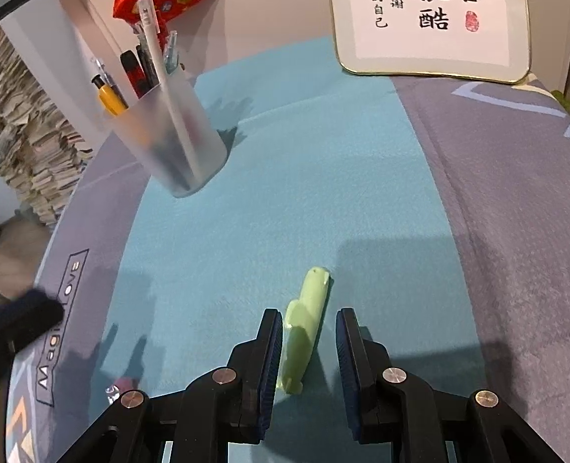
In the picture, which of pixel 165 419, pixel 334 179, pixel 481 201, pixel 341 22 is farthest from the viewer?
pixel 341 22

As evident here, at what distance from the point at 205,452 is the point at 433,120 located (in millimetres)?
244

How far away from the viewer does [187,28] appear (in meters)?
0.534

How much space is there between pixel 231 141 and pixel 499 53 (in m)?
0.266

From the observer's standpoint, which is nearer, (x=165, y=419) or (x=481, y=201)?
(x=165, y=419)

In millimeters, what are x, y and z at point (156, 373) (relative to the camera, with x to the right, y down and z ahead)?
(-83, 89, 168)

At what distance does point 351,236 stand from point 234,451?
0.451ft

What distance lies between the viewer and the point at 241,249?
0.200 meters

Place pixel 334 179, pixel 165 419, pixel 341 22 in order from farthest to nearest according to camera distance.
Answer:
pixel 341 22 > pixel 334 179 > pixel 165 419

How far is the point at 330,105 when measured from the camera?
0.259m

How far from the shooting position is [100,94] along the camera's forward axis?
201 mm

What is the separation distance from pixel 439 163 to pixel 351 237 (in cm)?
8.1

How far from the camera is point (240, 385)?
77mm

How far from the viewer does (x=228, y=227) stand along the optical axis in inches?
8.47

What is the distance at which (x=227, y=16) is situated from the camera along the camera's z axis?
1.676 feet

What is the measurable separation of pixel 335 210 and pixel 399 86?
14.8cm

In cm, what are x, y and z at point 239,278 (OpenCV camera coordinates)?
(-2.8, 2.9, 18.7)

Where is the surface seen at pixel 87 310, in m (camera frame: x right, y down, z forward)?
(-0.175, 0.067, 0.223)

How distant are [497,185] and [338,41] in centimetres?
20.7

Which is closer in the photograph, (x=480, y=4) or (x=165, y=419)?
(x=165, y=419)

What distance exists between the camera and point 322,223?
0.621 ft

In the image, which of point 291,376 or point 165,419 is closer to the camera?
point 165,419

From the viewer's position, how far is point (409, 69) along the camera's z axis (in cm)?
24.4
